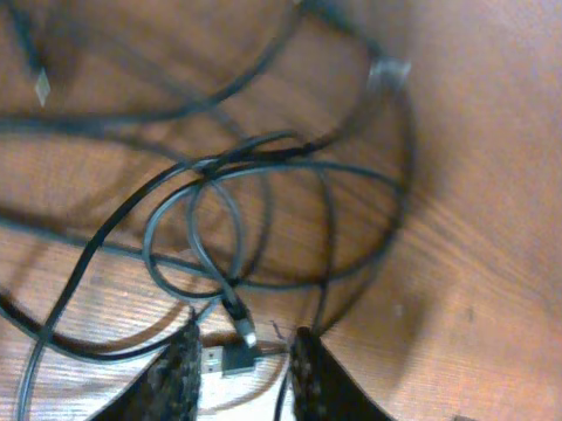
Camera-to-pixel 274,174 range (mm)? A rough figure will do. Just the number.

180

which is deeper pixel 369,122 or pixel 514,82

pixel 514,82

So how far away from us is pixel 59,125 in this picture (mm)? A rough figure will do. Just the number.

123

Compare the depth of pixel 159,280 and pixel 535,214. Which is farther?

pixel 535,214

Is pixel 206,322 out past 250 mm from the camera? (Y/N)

N

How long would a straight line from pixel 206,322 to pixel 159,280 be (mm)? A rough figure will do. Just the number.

32

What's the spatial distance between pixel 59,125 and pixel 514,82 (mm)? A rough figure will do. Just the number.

316

